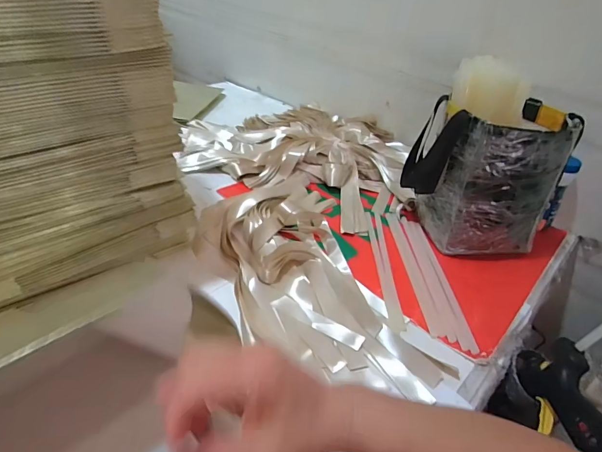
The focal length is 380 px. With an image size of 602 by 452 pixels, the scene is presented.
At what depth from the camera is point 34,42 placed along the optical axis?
1.259 ft

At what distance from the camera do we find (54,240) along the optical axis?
51.7 cm

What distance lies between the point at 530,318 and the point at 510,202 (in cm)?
18.1

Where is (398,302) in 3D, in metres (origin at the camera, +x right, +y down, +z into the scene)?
(0.149, 0.116, 0.570)

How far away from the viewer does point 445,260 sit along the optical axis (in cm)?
66.0

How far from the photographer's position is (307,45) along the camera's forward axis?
3.863 ft

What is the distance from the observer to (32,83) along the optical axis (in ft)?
1.341

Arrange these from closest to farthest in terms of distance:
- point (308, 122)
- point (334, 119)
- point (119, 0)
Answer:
point (119, 0) < point (308, 122) < point (334, 119)

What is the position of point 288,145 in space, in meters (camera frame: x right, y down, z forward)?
(-0.025, -0.178, 0.848)

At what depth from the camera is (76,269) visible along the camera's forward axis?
55.1 centimetres

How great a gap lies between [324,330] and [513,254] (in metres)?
0.397

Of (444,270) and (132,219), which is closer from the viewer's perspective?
(132,219)

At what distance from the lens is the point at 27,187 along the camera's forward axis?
45.8cm

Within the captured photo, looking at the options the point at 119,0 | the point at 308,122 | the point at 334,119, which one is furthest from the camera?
the point at 334,119

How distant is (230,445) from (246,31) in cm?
135.5

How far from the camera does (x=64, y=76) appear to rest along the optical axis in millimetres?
419

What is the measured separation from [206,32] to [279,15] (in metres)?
0.385

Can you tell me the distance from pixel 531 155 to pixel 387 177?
321 mm

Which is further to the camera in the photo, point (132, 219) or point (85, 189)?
point (132, 219)

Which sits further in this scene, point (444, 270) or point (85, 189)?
point (444, 270)

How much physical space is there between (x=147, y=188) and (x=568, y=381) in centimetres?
61.4

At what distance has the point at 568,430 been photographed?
16.77 inches

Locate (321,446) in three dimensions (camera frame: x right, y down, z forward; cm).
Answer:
(1.2, 12.5, 21.5)
